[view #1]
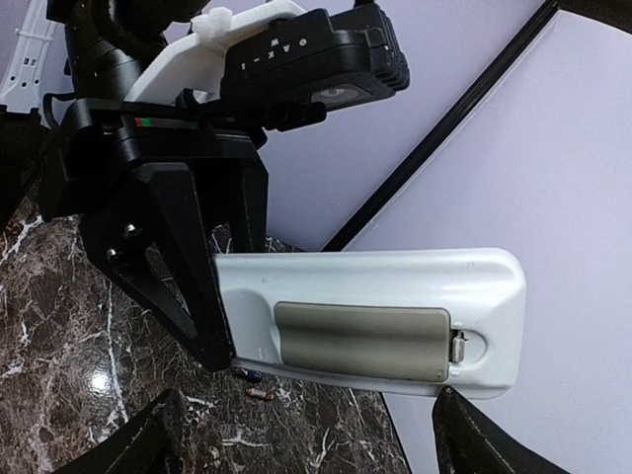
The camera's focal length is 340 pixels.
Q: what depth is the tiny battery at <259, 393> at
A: approx. 452 millimeters
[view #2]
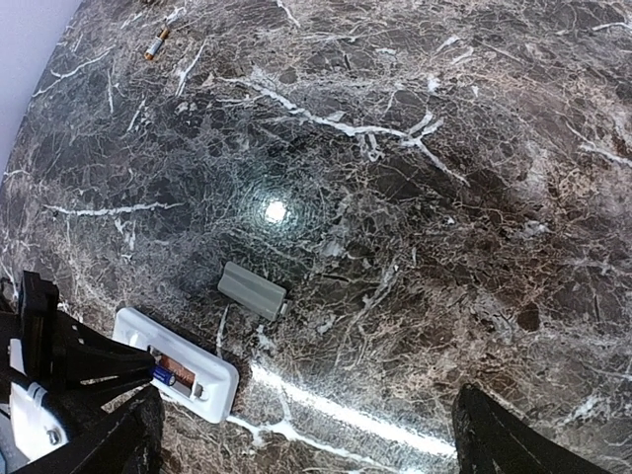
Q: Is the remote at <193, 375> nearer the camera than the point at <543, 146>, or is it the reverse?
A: the point at <543, 146>
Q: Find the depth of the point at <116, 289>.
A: approx. 290 millimeters
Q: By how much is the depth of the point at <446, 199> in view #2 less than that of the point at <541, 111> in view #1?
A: 377 millimeters
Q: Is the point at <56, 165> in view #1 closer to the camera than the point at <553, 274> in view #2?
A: yes
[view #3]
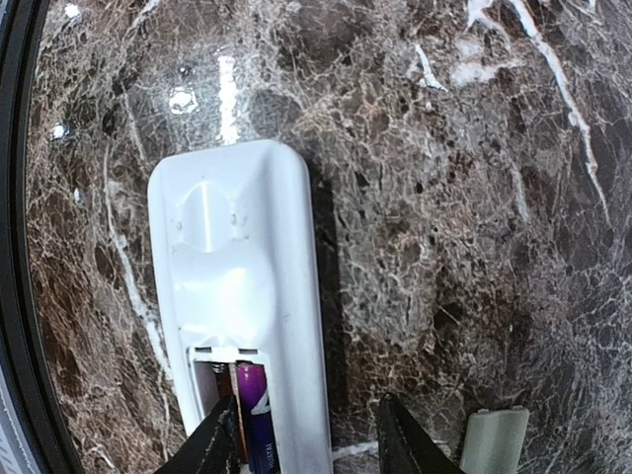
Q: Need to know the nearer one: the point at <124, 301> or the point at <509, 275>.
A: the point at <509, 275>
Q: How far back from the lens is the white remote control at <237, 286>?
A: approx. 84 millimeters
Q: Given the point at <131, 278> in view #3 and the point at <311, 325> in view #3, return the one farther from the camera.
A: the point at <131, 278> in view #3
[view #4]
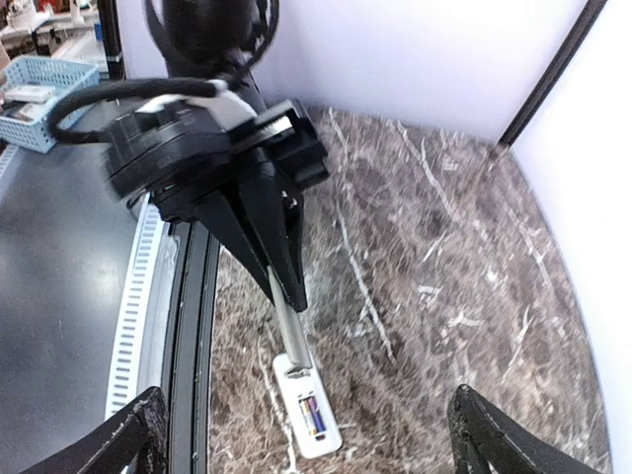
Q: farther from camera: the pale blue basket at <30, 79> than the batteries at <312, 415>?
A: yes
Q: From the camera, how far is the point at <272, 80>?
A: approx. 675 millimeters
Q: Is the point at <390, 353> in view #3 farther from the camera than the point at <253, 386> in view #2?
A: no
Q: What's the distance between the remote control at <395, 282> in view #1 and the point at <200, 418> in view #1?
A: approx. 387 millimeters
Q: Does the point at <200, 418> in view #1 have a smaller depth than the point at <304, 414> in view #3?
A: no
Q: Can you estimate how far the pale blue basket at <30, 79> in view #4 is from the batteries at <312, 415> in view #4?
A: approx. 929 millimeters
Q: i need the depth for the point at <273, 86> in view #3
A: approx. 101 millimeters
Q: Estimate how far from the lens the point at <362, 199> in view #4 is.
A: approx. 574 millimeters
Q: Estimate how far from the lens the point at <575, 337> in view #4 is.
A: approx. 501 millimeters
